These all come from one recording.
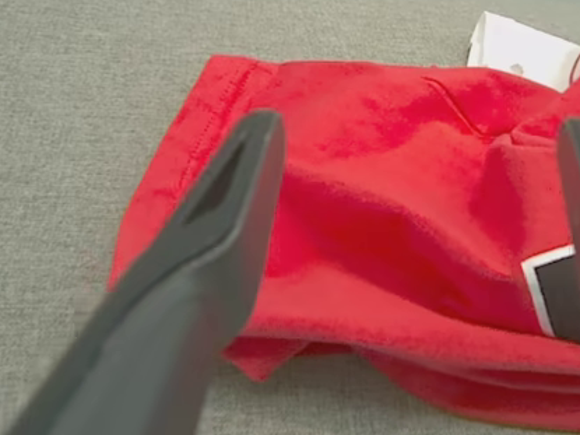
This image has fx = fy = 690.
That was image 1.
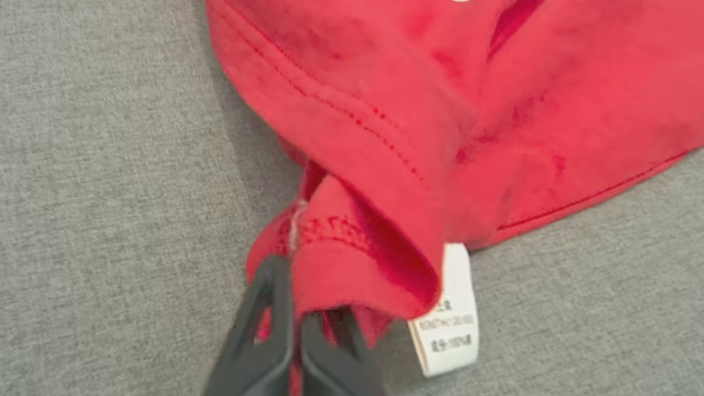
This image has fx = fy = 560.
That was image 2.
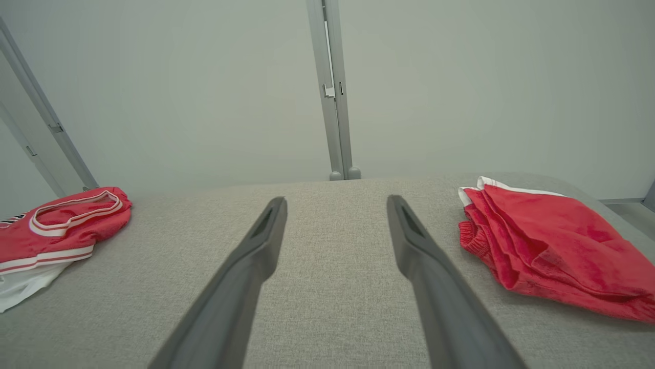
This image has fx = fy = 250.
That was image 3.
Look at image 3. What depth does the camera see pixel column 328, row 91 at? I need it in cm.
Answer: 66.9 centimetres
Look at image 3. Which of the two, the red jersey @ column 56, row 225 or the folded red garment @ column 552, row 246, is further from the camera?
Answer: the red jersey
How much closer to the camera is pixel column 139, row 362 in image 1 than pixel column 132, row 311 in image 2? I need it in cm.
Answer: 5.9 centimetres
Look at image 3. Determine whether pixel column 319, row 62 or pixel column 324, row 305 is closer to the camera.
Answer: pixel column 324, row 305
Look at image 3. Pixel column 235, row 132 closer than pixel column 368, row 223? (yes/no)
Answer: no
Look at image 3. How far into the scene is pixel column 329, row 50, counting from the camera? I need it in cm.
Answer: 62.3 centimetres
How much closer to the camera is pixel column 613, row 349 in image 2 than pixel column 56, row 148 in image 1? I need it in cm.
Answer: 8.3 centimetres
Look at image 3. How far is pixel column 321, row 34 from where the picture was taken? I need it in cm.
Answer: 60.1 centimetres
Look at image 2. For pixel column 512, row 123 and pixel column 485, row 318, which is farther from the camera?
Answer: pixel column 512, row 123
